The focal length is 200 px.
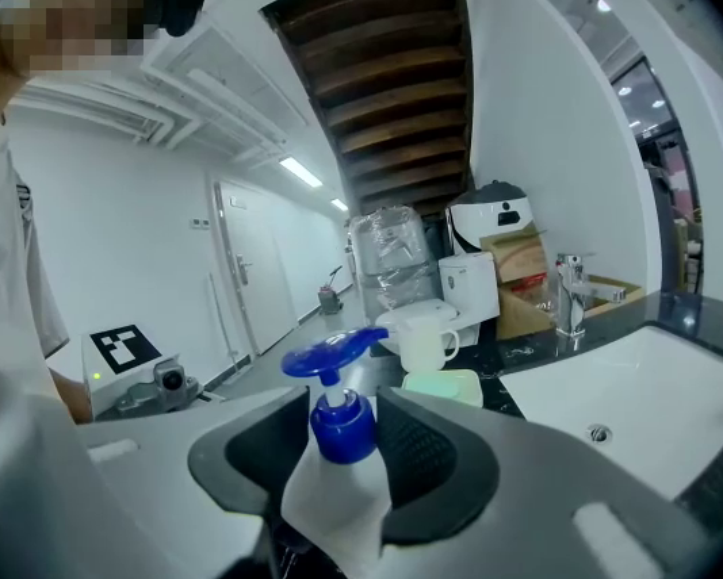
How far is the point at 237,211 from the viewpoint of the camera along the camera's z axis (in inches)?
78.76

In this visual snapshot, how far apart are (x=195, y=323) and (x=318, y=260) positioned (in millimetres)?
2863

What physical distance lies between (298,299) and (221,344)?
5.005ft

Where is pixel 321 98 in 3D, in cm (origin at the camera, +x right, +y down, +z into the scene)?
(-28.0, -145.4, 118.4)

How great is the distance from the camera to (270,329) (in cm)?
225.5

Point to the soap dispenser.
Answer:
[336, 506]

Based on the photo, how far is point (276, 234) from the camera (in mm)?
2746

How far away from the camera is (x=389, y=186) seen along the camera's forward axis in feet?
6.588

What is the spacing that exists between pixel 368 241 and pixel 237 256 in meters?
1.466

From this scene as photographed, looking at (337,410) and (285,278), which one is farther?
(285,278)

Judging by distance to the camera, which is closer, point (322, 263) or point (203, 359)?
point (203, 359)

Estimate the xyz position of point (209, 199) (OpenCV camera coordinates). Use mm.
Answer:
(-1529, -914, 1651)

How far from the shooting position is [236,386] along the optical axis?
58.12 inches

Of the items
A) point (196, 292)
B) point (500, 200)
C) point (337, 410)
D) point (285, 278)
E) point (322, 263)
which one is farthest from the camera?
point (322, 263)

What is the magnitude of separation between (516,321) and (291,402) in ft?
3.420

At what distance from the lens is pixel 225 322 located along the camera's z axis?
1672mm

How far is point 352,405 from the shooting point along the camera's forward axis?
94 millimetres

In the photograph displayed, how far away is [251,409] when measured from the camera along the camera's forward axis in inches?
2.61
